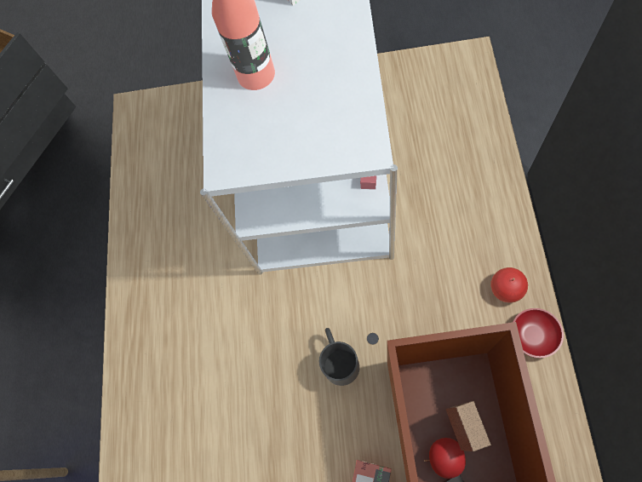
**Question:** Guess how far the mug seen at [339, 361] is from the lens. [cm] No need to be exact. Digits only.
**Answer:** 109

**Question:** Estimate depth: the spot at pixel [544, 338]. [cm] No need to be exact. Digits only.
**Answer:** 107

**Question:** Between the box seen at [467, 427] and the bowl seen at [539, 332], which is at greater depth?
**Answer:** bowl

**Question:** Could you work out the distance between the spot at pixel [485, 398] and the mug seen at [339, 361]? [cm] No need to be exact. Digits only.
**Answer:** 28

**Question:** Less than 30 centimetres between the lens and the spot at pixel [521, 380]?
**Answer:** no

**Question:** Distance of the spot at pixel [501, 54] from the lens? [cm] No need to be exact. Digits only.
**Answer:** 224

